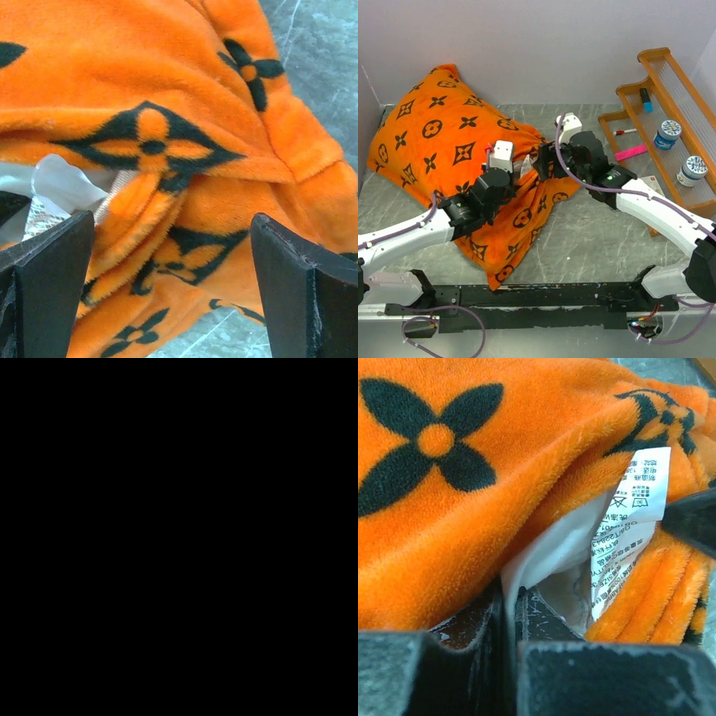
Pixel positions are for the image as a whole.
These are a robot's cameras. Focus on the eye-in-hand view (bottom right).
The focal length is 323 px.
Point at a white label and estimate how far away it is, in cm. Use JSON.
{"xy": [641, 492], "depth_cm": 12.3}
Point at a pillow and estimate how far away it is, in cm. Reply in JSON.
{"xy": [552, 549], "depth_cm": 11.5}
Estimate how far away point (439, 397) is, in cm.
10.5
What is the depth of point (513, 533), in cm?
10.0
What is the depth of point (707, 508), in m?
0.112
